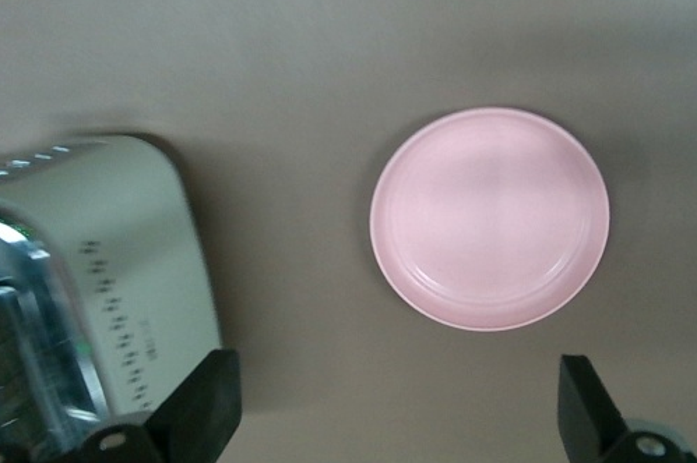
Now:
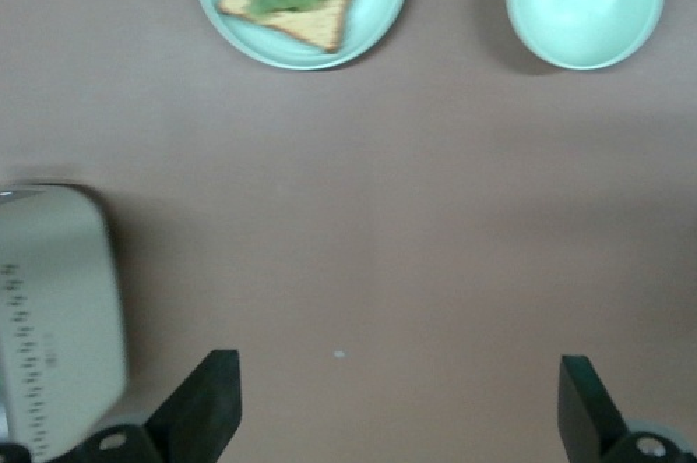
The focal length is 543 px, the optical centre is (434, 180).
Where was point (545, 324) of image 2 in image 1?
out of view
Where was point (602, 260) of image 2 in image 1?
out of view
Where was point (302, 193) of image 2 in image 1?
[422, 126]
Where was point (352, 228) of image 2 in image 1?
[485, 166]
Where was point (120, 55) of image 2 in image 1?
out of view
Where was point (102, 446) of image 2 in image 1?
on the gripper
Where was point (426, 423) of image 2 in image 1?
hidden
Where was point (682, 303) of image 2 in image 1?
out of view
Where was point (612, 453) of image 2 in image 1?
on the gripper
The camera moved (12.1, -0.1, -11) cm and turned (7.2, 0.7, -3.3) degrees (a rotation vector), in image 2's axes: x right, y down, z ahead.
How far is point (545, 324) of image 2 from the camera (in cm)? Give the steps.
Same point in image 1: out of view, so can't triangulate
Estimated depth: about 57.8 cm
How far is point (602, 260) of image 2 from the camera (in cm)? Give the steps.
Same point in image 1: out of view, so can't triangulate
Estimated depth: about 56.7 cm
